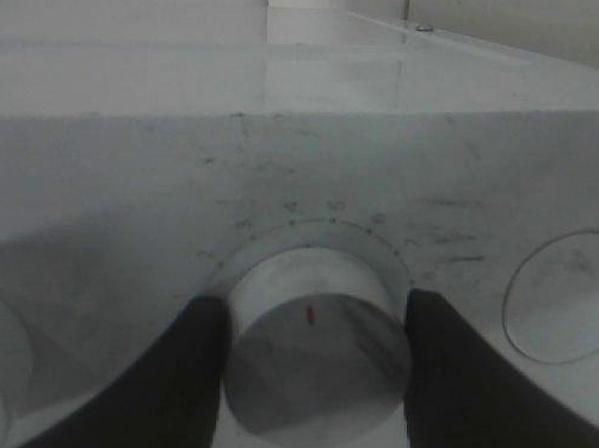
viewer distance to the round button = 14.1 centimetres
